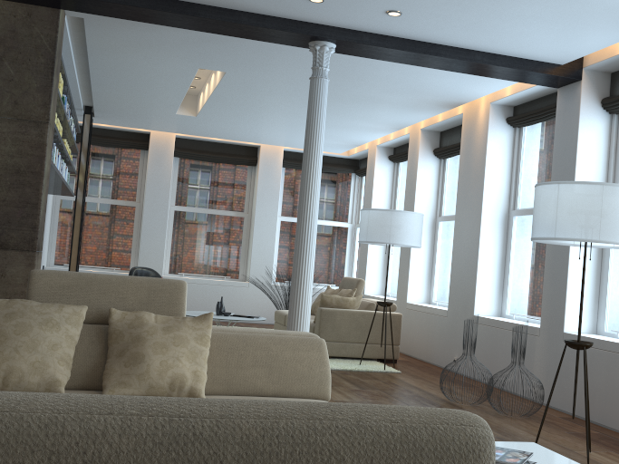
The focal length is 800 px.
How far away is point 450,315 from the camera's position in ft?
30.2

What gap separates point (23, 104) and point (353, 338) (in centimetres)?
459

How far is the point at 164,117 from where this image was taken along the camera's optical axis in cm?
1162

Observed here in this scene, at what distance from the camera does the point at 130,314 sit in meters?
4.06

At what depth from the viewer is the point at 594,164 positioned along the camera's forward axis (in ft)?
23.0

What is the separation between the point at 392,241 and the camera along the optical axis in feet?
27.8

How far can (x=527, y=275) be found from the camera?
8.26 metres

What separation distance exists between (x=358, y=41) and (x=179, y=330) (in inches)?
133

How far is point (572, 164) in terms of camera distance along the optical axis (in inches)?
276

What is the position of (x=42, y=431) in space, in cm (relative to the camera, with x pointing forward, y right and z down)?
(73, -24, 18)

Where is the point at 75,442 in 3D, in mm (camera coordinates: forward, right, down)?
(730, -210, 189)

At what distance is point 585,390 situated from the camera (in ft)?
16.3

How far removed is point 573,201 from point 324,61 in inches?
101

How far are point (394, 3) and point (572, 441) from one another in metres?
3.35

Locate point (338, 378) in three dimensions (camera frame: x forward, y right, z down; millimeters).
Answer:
(7781, 283, 1419)

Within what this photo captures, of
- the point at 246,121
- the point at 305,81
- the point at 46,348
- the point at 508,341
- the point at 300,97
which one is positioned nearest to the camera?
the point at 46,348

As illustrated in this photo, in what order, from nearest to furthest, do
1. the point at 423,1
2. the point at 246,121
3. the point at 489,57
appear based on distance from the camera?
the point at 423,1 → the point at 489,57 → the point at 246,121

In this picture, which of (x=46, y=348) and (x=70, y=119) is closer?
(x=46, y=348)

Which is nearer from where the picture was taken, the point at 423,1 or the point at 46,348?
the point at 46,348

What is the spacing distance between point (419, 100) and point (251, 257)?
5.48 metres

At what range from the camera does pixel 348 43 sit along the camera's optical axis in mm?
6546

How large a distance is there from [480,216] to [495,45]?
2551 mm

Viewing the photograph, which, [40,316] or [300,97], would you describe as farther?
[300,97]
